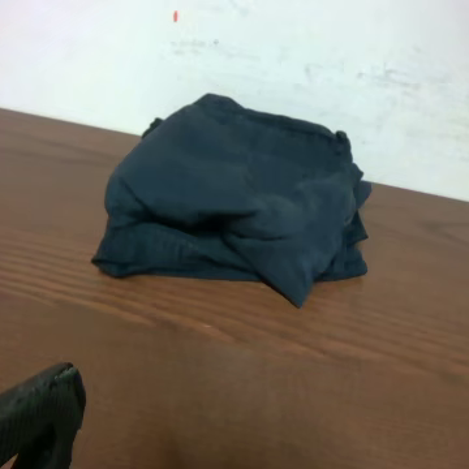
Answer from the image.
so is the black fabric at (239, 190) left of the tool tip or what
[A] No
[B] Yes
[B] Yes
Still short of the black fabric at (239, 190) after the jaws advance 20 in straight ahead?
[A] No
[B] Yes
[A] No
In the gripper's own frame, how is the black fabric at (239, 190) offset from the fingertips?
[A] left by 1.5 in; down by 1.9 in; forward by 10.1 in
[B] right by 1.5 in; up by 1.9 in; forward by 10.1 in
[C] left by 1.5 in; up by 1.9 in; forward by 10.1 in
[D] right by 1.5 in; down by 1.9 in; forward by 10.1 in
[A] left by 1.5 in; down by 1.9 in; forward by 10.1 in
